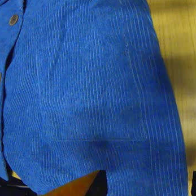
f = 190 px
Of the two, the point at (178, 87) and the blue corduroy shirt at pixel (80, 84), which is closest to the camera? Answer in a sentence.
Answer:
Measured from the camera, the closer of the point at (178, 87) and the blue corduroy shirt at pixel (80, 84) is the point at (178, 87).
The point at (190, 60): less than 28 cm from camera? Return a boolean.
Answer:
True
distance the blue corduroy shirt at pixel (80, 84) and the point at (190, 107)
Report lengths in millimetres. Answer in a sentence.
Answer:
The distance separating the blue corduroy shirt at pixel (80, 84) and the point at (190, 107) is roughly 109 mm.
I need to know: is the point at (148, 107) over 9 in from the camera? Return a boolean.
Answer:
False
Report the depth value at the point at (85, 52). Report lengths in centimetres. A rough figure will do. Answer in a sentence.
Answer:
Along the camera's viewing axis, the point at (85, 52) is 18 cm out.
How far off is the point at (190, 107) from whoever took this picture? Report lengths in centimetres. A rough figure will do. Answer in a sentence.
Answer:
From where the picture was taken, the point at (190, 107) is about 14 cm away.
